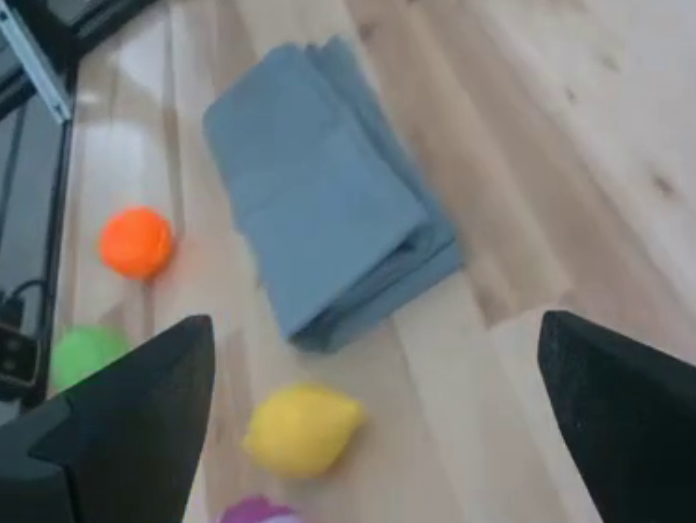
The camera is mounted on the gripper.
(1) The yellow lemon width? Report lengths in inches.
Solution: 1.7 inches
